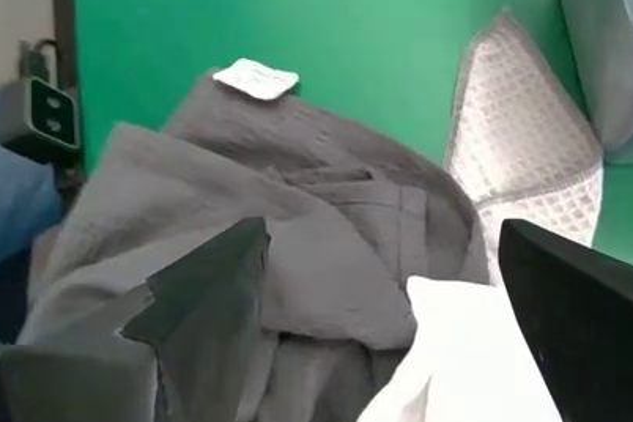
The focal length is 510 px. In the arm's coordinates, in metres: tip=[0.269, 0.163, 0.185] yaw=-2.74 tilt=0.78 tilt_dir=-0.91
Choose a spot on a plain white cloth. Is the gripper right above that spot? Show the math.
Plain white cloth: at (449, 355)
Spot straight below the gripper: (438, 304)
Error right in the picture ~ 0.004 m
Error up in the picture ~ -0.022 m
Picture right, in the arm's axes = (cos(yaw), sin(yaw)) = (cos(-2.74), sin(-2.74)) = (-0.920, -0.391)
Picture up, in the arm's axes = (-sin(yaw), cos(yaw)) = (0.391, -0.920)
Move = error right * picture right + error up * picture up = 0.004 * (-0.920, -0.391) + (-0.022) * (0.391, -0.920) = (-0.012, 0.019) m
Target = tip + move = (0.269, 0.163) + (-0.012, 0.019) = (0.257, 0.182) m
Length of the move = sqrt((-0.012)**2 + 0.019**2) = 0.022 m
Lined up (within 0.02 m)? 0.022 >= 0.02, so no
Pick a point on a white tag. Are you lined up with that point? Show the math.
White tag: at (255, 79)
Spot straight below the gripper: (438, 304)
Error right in the picture ~ -0.114 m
Error up in the picture ~ 0.152 m
Picture right, in the arm's axes = (cos(yaw), sin(yaw)) = (cos(-2.74), sin(-2.74)) = (-0.920, -0.391)
Picture up, in the arm's axes = (-sin(yaw), cos(yaw)) = (0.391, -0.920)
Move = error right * picture right + error up * picture up = -0.114 * (-0.920, -0.391) + 0.152 * (0.391, -0.920) = (0.164, -0.095) m
Target = tip + move = (0.269, 0.163) + (0.164, -0.095) = (0.433, 0.068) m
Length of the move = sqrt(0.164**2 + (-0.095)**2) = 0.190 m
Lined up (within 0.02 m)? 0.190 >= 0.02, so no
